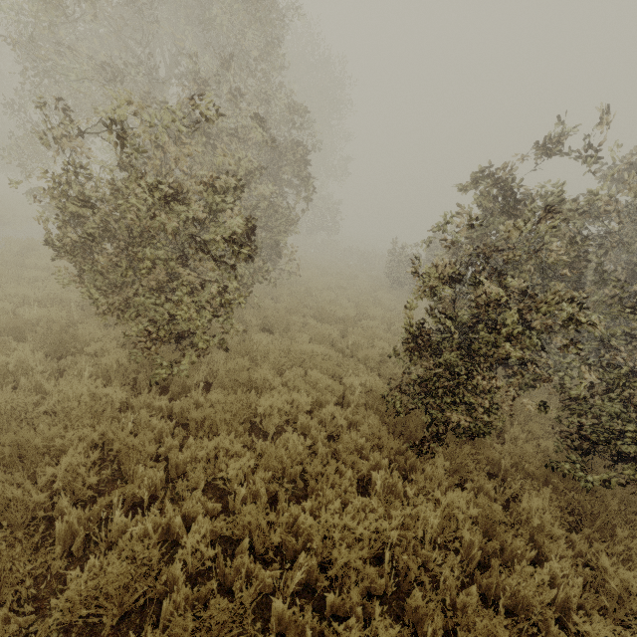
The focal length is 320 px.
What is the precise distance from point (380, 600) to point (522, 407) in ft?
20.9

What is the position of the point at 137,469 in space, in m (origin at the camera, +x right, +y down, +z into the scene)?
(-2.17, 1.81, 3.83)

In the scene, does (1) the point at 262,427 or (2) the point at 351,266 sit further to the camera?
(2) the point at 351,266

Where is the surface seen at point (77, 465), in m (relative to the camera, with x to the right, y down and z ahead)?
(-2.85, 1.73, 3.76)

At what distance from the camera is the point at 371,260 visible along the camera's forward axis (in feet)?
88.4

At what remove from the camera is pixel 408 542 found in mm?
3807

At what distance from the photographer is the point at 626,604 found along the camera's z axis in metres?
3.40

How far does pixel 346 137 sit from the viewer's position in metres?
27.2

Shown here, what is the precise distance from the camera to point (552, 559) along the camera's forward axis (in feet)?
12.7

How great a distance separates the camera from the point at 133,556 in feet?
10.5

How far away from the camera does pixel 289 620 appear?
2836 mm

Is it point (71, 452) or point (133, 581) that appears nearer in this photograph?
point (133, 581)

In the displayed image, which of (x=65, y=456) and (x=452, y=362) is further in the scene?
(x=452, y=362)

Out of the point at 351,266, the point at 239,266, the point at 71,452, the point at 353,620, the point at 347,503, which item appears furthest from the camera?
the point at 351,266

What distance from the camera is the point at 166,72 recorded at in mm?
10984

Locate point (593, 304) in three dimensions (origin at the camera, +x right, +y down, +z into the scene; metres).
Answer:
(5.10, -0.27, 5.91)

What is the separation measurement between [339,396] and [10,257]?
436 inches

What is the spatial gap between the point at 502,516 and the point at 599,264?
182 inches

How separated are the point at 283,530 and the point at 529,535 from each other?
328cm

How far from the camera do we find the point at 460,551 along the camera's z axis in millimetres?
3824

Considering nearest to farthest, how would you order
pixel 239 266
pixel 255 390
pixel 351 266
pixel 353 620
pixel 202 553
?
pixel 353 620 → pixel 202 553 → pixel 255 390 → pixel 239 266 → pixel 351 266

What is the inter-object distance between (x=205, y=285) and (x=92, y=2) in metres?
7.17

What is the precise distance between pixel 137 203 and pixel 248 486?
12.4 ft
